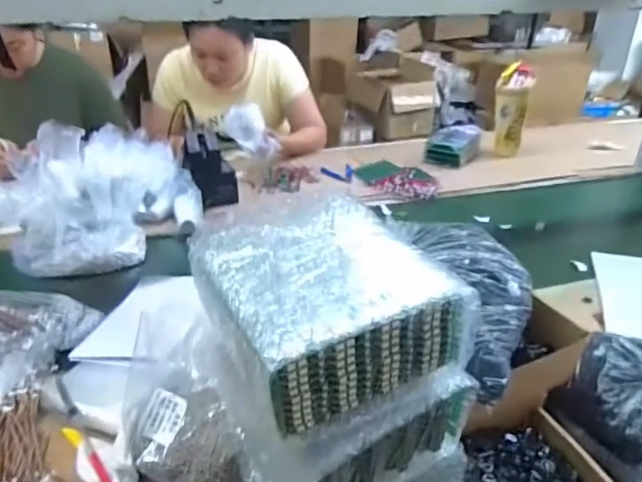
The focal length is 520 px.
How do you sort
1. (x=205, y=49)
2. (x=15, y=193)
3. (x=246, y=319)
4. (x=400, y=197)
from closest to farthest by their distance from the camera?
1. (x=246, y=319)
2. (x=15, y=193)
3. (x=400, y=197)
4. (x=205, y=49)

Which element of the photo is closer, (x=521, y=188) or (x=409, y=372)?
(x=409, y=372)

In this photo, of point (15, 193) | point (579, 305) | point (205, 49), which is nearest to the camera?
point (579, 305)

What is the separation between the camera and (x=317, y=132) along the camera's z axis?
59.00 inches

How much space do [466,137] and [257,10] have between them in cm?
97.6

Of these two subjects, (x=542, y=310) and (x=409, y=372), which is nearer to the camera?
(x=409, y=372)

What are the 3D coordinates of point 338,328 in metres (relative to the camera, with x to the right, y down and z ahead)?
(0.010, 0.051, 0.301)

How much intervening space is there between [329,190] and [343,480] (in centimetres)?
93.7

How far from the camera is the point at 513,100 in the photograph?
4.682 feet

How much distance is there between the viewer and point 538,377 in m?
0.60

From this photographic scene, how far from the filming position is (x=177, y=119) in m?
1.30

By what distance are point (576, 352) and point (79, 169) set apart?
924 mm

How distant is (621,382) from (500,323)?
0.20 meters

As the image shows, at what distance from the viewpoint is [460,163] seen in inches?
55.26

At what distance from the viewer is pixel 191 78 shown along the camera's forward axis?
150.0cm

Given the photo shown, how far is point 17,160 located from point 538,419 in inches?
40.61

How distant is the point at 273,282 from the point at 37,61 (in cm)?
126.1

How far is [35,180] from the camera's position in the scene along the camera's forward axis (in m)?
1.06

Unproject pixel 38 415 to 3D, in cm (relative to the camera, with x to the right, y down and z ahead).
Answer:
(-33.9, 21.0, 60.8)

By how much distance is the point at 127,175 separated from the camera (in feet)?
3.51

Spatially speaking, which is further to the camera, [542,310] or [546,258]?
[546,258]

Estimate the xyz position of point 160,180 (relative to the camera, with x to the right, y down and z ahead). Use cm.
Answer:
(-33.8, -12.3, 110.0)

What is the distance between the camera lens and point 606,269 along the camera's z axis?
0.97 metres
